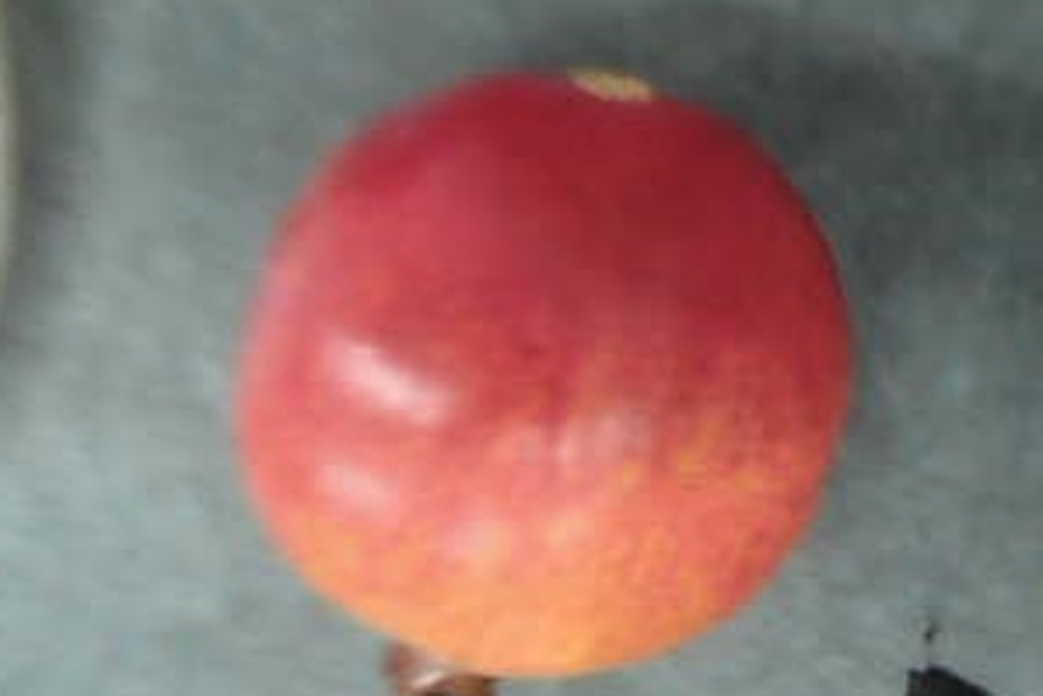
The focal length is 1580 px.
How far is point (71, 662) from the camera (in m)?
0.29
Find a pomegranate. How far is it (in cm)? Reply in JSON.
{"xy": [547, 361], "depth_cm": 17.8}
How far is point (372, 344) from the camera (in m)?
0.19
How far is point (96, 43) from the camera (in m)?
0.29
